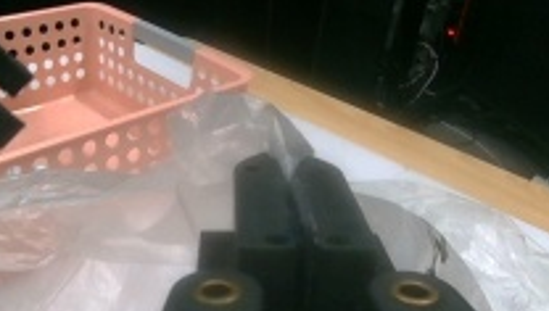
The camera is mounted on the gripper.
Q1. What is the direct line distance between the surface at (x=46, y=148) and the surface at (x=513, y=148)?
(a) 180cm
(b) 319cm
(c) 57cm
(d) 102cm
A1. a

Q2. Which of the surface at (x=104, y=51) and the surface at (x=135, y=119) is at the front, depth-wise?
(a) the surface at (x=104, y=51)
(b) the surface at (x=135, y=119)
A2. b

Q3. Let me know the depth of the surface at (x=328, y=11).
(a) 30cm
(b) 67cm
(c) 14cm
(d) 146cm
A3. d

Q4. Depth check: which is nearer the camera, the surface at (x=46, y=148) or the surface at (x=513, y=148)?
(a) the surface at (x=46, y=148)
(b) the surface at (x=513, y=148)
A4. a

